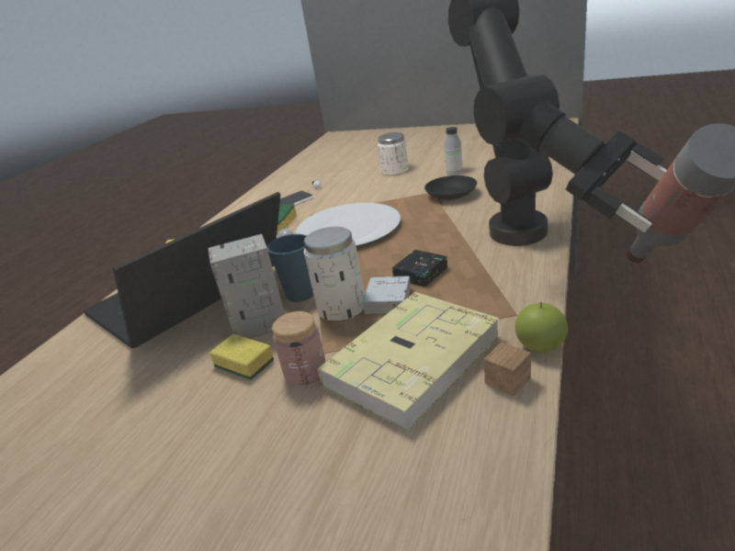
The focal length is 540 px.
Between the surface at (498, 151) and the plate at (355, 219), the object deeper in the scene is the plate at (355, 219).
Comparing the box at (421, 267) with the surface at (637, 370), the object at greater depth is the surface at (637, 370).
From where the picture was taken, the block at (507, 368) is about 709 millimeters away.
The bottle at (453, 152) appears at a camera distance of 1465 millimeters.
